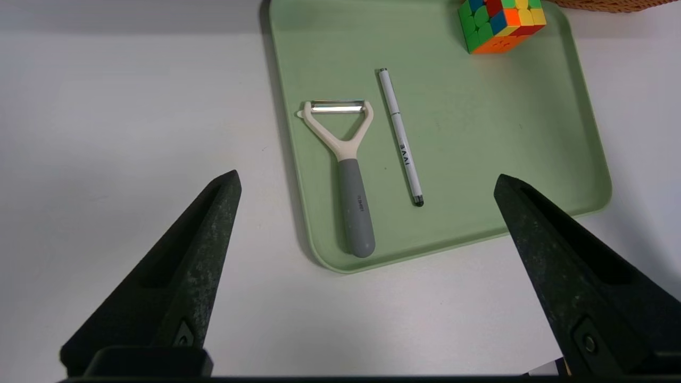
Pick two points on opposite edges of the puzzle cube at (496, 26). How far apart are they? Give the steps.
Actual span ≈ 8.0 cm
Opposite edges: (462, 26), (542, 26)
Span in the image = 542 − 462 = 80 px
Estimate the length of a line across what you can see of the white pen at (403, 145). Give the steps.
Actual span ≈ 14.0 cm
Opposite edges: (382, 68), (420, 206)
Span in the image = √((420 − 382)² + (206 − 68)²) = 143 px
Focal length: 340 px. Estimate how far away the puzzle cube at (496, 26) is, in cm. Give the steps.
Distance from the camera = focal length × actual span ÷ span in the image = 340 × 8.0 ÷ 80 = 34.0 cm
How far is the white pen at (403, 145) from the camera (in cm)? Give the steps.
Distance from the camera = focal length × actual span ÷ span in the image = 340 × 14.0 ÷ 143 = 33.3 cm
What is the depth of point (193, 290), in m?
0.083
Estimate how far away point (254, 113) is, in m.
0.298
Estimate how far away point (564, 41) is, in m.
0.434
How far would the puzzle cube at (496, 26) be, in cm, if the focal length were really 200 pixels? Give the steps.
Distance from the camera = focal length × actual span ÷ span in the image = 200 × 8.0 ÷ 80 = 20.0 cm
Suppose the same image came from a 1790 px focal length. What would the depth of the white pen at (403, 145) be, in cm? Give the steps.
Distance from the camera = focal length × actual span ÷ span in the image = 1790 × 14.0 ÷ 143 = 175.2 cm
